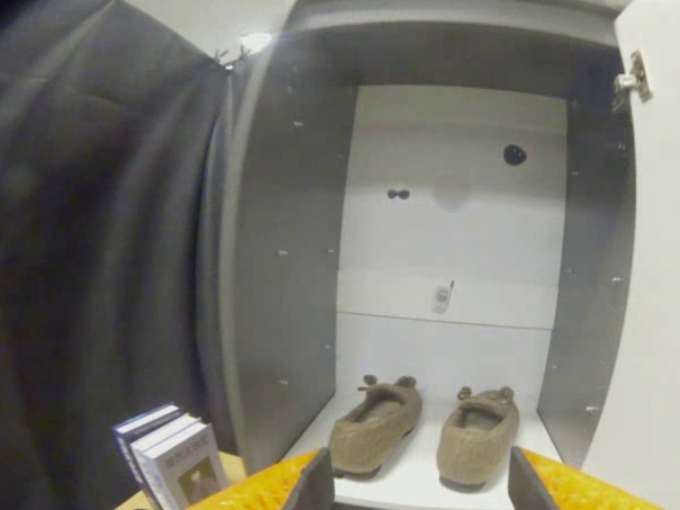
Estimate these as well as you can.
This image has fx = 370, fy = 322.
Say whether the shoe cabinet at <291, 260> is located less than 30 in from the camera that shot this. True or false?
true
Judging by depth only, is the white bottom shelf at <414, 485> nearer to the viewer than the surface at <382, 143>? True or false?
true
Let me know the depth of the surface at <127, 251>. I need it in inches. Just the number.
31
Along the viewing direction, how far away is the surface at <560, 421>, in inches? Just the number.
15
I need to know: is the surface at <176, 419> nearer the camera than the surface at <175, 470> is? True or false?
false
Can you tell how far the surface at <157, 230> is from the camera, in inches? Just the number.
34
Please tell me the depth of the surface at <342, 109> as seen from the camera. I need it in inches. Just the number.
21
